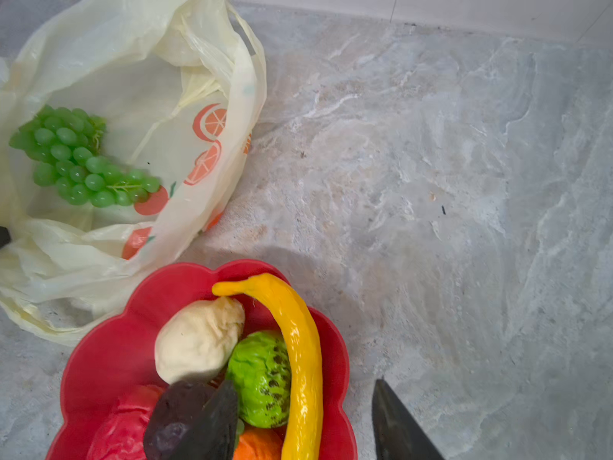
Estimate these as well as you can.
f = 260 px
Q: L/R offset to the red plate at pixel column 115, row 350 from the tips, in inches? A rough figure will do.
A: My estimate is 7 inches left.
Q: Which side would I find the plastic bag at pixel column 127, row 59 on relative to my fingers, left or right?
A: Pretty sure it's left.
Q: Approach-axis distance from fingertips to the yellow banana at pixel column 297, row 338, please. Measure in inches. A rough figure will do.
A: About 4 inches, forward only.
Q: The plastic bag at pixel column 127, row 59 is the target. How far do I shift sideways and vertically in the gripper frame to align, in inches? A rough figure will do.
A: Move the gripper 7 inches left and 5 inches up.
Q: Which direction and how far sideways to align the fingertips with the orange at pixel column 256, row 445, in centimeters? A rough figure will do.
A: From here, 3 centimeters left.
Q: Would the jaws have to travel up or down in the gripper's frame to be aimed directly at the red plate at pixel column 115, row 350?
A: For pointing at the red plate at pixel column 115, row 350, the required vertical shift in the tool frame is down.
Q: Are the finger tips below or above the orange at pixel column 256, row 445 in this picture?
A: In the picture, the finger tips are above the orange at pixel column 256, row 445.
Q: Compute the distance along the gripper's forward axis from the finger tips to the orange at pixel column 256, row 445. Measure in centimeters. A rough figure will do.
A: Around 6 centimeters to go.
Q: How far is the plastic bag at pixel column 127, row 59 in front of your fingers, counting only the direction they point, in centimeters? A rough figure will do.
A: I'd say 26 centimeters.
